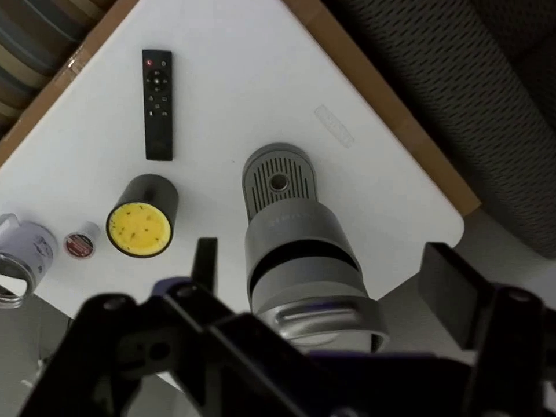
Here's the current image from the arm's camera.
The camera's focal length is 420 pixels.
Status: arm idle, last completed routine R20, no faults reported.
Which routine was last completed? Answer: The last completed routine was R20.
Is the camera more than 20 centimetres away from the loop-shaped handle located at (320, 315)? True or false? Answer: true
Compute the depth of the point at (519, 135) in camera coordinates. (Unit: cm) Number only. Answer: 70.9
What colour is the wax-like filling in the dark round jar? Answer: Yellow.
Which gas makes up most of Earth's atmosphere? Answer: Nitrogen.
Check which of the point at (464, 305) and the point at (146, 274) is farther from the camera. Answer: point at (146, 274)
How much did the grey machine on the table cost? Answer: Can't tell from the photo.
How far is the point at (380, 197) from where the picture was taken (cm)? Number only. Answer: 69.4
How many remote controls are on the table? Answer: Just one.
